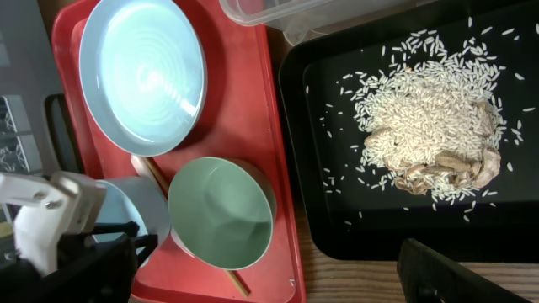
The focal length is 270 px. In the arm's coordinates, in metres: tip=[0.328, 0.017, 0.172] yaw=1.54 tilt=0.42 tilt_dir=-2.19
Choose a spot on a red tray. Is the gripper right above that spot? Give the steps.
Red tray: pixel (237, 131)
Going straight down, the gripper lands at: (334, 153)
Gap right in the image ≈ -0.104 m
Gap up in the image ≈ 0.015 m
Image right, in the arm's axes = (cos(yaw), sin(yaw)) = (cos(1.54), sin(1.54)) = (0.031, 1.000)
Image up, in the arm's axes = (-sin(yaw), cos(yaw)) = (-1.000, 0.031)
Move = gap right * image right + gap up * image up = -0.104 * (0.031, 1.000) + 0.015 * (-1.000, 0.031) = (-0.018, -0.104) m
New position = tip + move = (0.328, 0.017) + (-0.018, -0.104) = (0.310, -0.087) m
Distance to move = sqrt((-0.018)^2 + (-0.104)^2) = 0.106 m
Lined up (within 0.02 m)? 0.106 >= 0.02, so no
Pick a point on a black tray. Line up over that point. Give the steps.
Black tray: pixel (494, 239)
Going straight down, the gripper lands at: (334, 153)
Gap right in the image ≈ 0.131 m
Gap up in the image ≈ -0.057 m
Image right, in the arm's axes = (cos(yaw), sin(yaw)) = (cos(1.54), sin(1.54)) = (0.031, 1.000)
Image up, in the arm's axes = (-sin(yaw), cos(yaw)) = (-1.000, 0.031)
Move = gap right * image right + gap up * image up = 0.131 * (0.031, 1.000) + (-0.057) * (-1.000, 0.031) = (0.061, 0.129) m
New position = tip + move = (0.328, 0.017) + (0.061, 0.129) = (0.389, 0.146) m
Distance to move = sqrt(0.061^2 + 0.129^2) = 0.143 m
Lined up already (within 0.02 m)? 0.143 >= 0.02, so no
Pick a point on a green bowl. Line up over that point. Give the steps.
Green bowl: pixel (221, 196)
Going straight down, the gripper lands at: (334, 153)
Gap right in the image ≈ -0.124 m
Gap up in the image ≈ -0.061 m
Image right, in the arm's axes = (cos(yaw), sin(yaw)) = (cos(1.54), sin(1.54)) = (0.031, 1.000)
Image up, in the arm's axes = (-sin(yaw), cos(yaw)) = (-1.000, 0.031)
Move = gap right * image right + gap up * image up = -0.124 * (0.031, 1.000) + (-0.061) * (-1.000, 0.031) = (0.057, -0.126) m
New position = tip + move = (0.328, 0.017) + (0.057, -0.126) = (0.385, -0.109) m
Distance to move = sqrt(0.057^2 + (-0.126)^2) = 0.138 m
Lined up already (within 0.02 m)? 0.138 >= 0.02, so no
